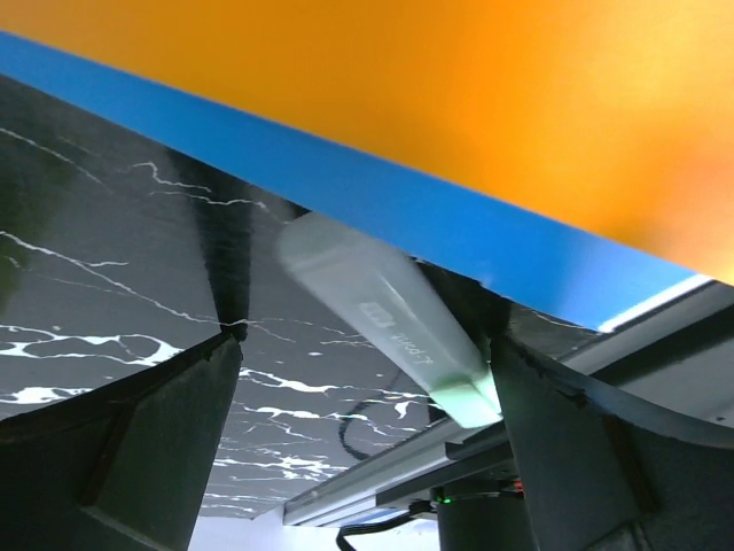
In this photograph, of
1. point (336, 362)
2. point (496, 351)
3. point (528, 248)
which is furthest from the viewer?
point (336, 362)

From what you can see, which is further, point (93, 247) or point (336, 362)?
point (336, 362)

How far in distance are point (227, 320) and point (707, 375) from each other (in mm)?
180

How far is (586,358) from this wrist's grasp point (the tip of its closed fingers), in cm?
9.3

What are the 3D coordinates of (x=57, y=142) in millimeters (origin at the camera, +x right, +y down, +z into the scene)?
(-59, -26, 85)

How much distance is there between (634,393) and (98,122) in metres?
0.20

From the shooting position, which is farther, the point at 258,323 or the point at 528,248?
the point at 258,323

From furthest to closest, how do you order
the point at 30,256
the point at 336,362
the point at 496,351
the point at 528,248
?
the point at 336,362 → the point at 496,351 → the point at 30,256 → the point at 528,248

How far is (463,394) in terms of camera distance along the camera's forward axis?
0.494 feet

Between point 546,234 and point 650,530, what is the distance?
0.05m

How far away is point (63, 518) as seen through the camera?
6.6 centimetres

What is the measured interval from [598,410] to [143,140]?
9.9cm

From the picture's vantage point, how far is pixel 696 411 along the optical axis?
20.1 cm

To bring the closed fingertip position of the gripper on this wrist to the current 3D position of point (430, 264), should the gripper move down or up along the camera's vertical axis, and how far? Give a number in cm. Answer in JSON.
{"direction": "up", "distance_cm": 2.3}

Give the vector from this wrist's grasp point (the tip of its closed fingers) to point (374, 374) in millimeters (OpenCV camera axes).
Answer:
(4, 18, 25)

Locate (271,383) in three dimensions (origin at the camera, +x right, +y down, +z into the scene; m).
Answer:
(-0.039, 0.042, 0.181)

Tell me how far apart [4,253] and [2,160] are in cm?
3.5

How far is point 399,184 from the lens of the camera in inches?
3.01

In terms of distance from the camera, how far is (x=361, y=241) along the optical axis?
9.7cm

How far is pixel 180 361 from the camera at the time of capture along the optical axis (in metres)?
0.11

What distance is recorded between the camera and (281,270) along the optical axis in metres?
0.12

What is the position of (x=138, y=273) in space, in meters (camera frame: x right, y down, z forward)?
(-0.062, -0.002, 0.119)

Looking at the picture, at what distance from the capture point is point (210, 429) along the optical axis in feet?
0.40

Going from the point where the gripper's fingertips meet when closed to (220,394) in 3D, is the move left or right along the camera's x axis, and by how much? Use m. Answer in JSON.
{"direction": "left", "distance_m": 0.042}

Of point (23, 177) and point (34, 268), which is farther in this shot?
point (34, 268)

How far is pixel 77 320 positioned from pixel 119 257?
0.138 feet

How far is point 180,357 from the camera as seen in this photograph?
0.366ft
